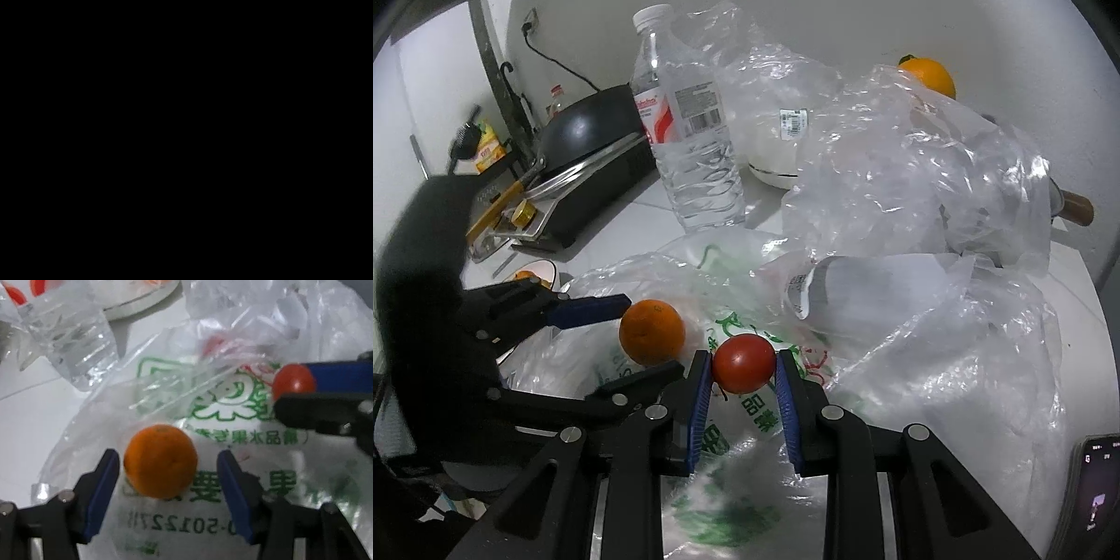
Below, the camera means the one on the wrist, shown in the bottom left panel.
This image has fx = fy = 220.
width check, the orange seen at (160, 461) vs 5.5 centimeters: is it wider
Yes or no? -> No.
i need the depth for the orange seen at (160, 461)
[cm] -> Somewhere near 10.9 centimeters.
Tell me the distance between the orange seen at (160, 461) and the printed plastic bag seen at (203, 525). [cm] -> Estimated: 5.4 centimeters.
